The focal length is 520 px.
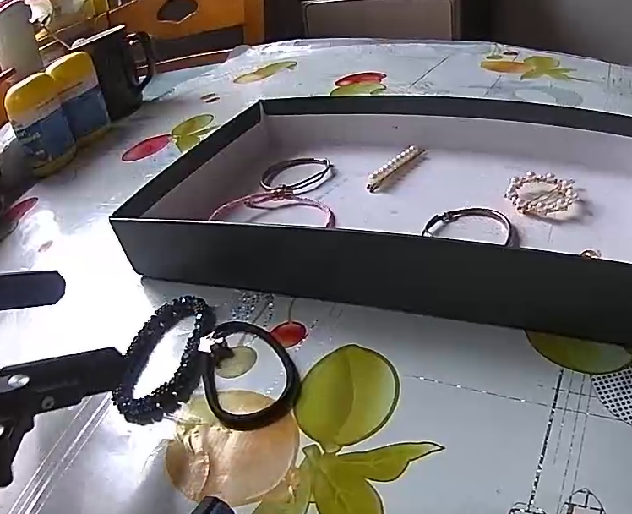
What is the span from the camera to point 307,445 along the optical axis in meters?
0.181

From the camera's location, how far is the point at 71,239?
375 millimetres

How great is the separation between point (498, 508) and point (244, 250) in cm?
15.9

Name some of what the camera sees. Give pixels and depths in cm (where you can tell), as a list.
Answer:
- wooden chair (193, 13): 88.0 cm
- bracelet (163, 358)
- box (413, 287): 21.5 cm
- dark mug (122, 69): 62.3 cm
- hair tie (253, 382)

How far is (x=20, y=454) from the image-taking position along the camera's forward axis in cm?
20.9

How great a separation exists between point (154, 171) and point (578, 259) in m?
0.370

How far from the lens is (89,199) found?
1.412ft

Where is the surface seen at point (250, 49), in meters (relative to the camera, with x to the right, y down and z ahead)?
(-0.113, -0.321, 0.760)

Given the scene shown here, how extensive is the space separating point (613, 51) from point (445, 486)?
1427 millimetres

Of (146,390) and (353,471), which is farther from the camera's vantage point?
(146,390)

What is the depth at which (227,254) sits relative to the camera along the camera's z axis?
0.831ft

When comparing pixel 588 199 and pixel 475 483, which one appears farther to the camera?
pixel 588 199

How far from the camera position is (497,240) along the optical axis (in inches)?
9.97

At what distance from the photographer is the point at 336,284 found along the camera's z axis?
23.4 centimetres

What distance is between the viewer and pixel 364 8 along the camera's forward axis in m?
1.123

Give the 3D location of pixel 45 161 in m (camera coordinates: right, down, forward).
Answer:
(-0.307, -0.117, 0.523)

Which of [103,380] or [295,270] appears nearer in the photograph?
[103,380]

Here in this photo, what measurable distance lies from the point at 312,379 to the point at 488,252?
3.38 inches
